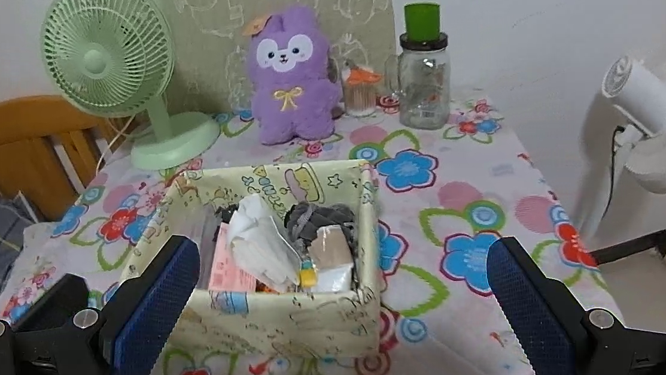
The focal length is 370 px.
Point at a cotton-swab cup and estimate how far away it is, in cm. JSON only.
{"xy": [361, 93], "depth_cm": 59.6}
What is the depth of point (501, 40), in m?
0.631
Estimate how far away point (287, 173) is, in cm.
34.7
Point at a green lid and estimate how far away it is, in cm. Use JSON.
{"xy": [422, 21], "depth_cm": 48.7}
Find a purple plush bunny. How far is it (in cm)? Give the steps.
Location: (291, 81)
Opposite edges: (249, 79), (328, 70)
Size in the image = √((328 − 249)² + (79 − 70)²) = 80 px
Physical size ≈ 12.6 cm
Depth = focal length × physical size / size in the image = 370 × 12.6 / 80 = 58.3 cm
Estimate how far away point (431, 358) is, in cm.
25.6
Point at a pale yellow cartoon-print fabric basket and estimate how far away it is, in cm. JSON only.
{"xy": [285, 317], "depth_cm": 22.4}
